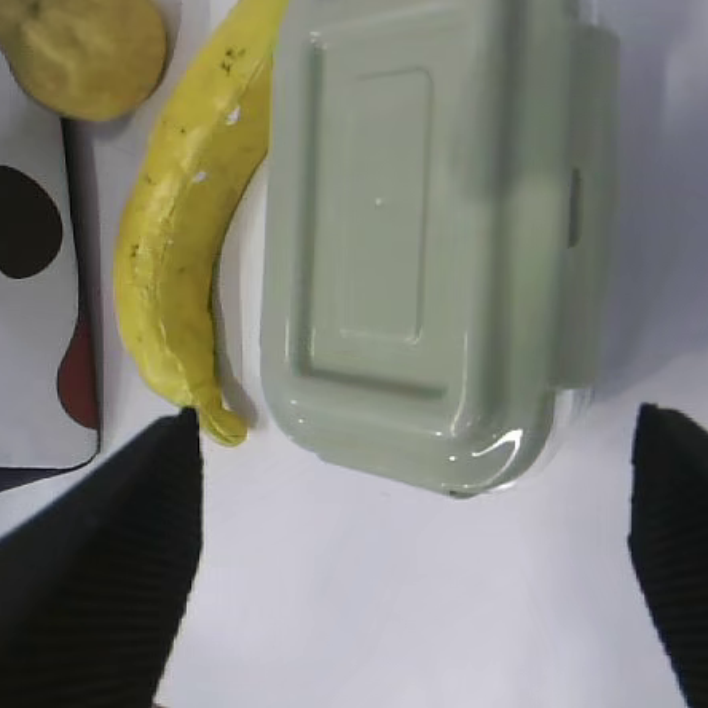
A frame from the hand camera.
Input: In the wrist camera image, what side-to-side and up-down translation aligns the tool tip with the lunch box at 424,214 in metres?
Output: 0.005 to the right, then 0.011 up
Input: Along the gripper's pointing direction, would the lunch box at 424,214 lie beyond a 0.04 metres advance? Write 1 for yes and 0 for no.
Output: 1
